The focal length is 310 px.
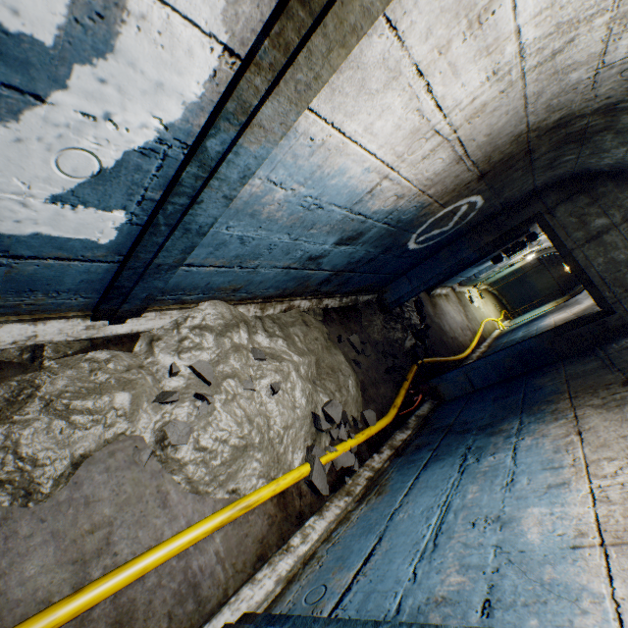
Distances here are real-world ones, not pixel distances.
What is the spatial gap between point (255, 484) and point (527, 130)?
2.82 metres

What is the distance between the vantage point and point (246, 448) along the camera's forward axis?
6.39 ft

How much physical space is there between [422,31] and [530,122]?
1.31 m

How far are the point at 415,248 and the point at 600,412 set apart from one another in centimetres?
208

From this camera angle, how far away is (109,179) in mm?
1018

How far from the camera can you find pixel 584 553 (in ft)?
3.24

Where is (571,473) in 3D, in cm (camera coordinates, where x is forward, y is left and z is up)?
(140, -115, -71)

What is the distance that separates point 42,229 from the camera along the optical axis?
1.07 meters

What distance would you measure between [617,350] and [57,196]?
3906 mm

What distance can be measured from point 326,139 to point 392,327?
3.52 m

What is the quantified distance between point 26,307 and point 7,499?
2.57 ft

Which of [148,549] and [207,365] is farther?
[207,365]

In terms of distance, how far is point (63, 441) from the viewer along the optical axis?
4.49 ft

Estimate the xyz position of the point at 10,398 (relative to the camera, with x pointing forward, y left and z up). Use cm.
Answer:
(137, 132, -37)

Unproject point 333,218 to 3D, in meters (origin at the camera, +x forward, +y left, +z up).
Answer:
(1.93, -0.12, 0.59)

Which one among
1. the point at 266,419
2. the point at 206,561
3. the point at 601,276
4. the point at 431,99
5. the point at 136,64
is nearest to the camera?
the point at 136,64

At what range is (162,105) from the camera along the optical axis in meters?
0.89

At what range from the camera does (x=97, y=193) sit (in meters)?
1.05

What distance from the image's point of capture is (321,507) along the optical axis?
7.24ft

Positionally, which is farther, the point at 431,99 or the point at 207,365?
the point at 207,365

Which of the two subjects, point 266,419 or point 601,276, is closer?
point 266,419

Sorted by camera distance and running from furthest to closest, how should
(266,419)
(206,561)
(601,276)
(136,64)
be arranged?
(601,276) > (266,419) > (206,561) > (136,64)

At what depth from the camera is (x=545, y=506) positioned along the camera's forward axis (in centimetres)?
128
